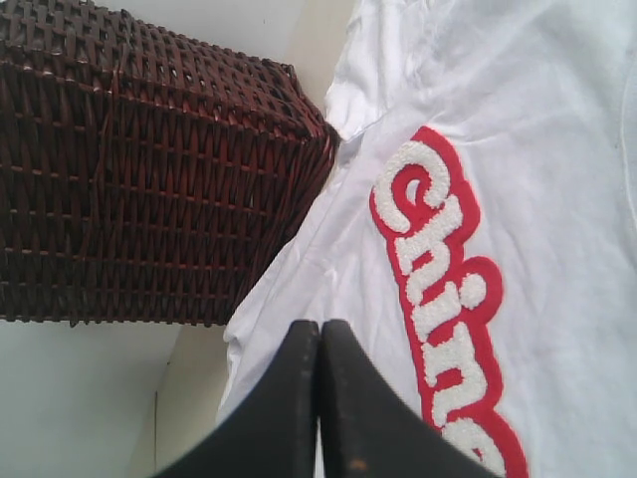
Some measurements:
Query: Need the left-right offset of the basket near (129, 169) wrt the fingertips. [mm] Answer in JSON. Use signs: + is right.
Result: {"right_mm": -163}
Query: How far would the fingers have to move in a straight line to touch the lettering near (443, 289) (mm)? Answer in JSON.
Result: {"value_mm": 198}
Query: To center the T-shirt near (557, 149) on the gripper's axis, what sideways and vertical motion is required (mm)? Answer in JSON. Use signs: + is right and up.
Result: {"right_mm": 120, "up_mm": 22}
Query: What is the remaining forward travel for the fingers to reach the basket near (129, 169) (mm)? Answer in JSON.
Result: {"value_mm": 326}
